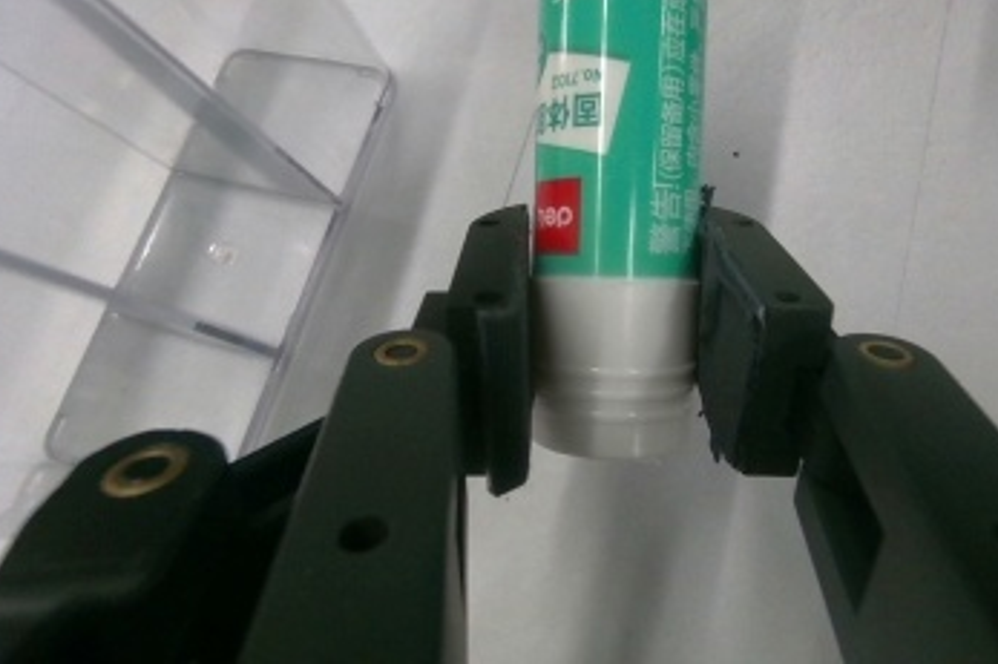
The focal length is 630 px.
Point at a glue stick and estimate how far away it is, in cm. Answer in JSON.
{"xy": [619, 191], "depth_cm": 7.8}
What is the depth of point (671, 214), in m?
0.080
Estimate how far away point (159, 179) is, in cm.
17.6
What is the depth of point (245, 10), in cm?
18.8
